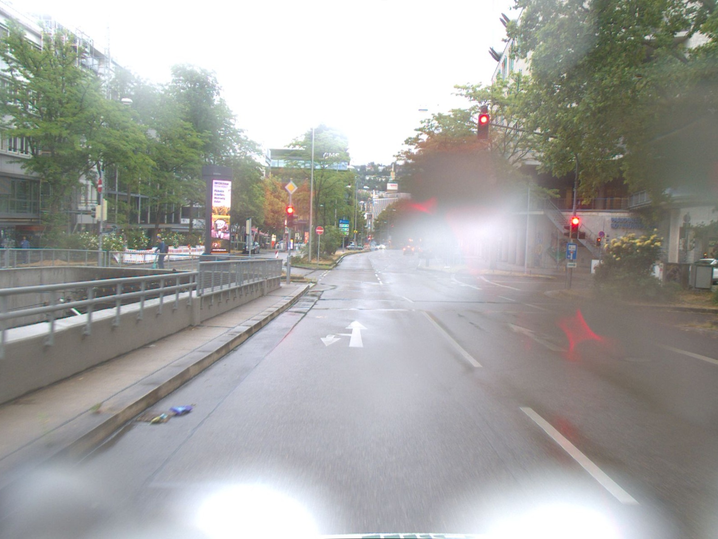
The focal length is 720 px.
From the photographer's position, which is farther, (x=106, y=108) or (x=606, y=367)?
(x=106, y=108)

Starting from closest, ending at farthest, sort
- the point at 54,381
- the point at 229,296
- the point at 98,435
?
the point at 98,435
the point at 54,381
the point at 229,296

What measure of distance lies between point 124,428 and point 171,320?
18.3ft

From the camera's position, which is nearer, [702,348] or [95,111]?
[702,348]

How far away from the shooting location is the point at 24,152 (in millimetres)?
44564

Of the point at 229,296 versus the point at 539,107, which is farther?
the point at 539,107

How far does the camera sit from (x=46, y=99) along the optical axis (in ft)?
147

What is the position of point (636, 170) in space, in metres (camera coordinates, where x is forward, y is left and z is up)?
(28.25, -10.94, 3.71)

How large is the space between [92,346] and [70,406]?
219cm

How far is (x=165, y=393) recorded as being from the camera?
778 centimetres

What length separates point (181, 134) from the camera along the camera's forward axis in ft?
232

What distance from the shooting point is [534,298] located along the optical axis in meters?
26.1

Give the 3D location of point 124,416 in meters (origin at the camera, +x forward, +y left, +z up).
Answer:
(6.41, 2.05, -1.23)

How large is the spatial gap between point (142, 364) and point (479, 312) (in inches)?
493

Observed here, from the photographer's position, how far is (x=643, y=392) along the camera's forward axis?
28.2 feet

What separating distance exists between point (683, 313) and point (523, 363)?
11.7m

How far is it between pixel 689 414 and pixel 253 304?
1343 centimetres

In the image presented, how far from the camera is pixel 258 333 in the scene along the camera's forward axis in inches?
556

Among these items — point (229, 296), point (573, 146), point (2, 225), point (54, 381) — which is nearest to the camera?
point (54, 381)

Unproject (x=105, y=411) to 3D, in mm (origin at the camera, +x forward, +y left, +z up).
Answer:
(6365, 2199, -1172)

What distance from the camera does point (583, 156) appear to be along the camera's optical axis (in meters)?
26.6

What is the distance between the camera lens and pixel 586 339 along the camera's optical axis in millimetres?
13982

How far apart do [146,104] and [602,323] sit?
5011 centimetres
